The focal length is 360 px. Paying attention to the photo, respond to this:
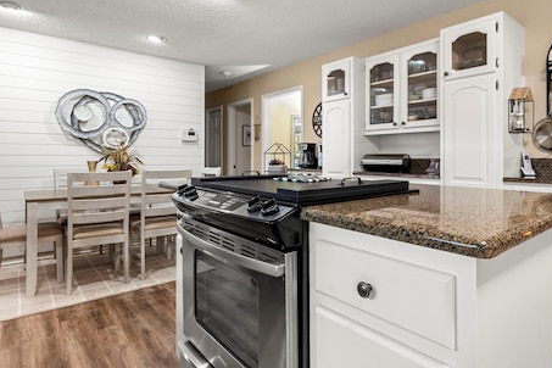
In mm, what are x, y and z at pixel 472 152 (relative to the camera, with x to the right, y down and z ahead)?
(1505, -238, 2597)

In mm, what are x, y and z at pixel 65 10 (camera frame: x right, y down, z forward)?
(-1897, -1585, 3414)

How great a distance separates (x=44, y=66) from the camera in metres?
4.12

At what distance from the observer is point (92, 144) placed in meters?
4.42

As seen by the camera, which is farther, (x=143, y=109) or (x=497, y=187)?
(x=143, y=109)

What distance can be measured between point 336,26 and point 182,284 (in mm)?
2997

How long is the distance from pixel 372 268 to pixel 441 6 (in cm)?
306

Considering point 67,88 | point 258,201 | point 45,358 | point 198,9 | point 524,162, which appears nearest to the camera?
point 258,201

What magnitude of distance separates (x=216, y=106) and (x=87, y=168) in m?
3.29

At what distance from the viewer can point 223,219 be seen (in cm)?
122

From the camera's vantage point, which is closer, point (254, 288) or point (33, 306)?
point (254, 288)

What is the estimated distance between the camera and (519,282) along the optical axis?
2.70 ft

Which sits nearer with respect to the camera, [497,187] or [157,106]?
[497,187]

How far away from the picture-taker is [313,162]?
15.0 feet

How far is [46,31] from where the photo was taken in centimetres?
396

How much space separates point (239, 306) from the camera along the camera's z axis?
1.25 m

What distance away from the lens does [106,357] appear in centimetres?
207

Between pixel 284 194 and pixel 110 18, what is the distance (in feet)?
11.3

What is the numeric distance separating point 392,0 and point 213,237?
106 inches

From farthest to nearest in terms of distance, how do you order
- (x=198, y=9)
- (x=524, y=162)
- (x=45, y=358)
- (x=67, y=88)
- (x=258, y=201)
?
(x=67, y=88)
(x=198, y=9)
(x=524, y=162)
(x=45, y=358)
(x=258, y=201)

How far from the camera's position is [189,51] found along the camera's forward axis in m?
4.58

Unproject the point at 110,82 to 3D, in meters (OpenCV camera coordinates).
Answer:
(-1.98, -1.24, 4.52)

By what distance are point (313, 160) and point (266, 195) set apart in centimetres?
353
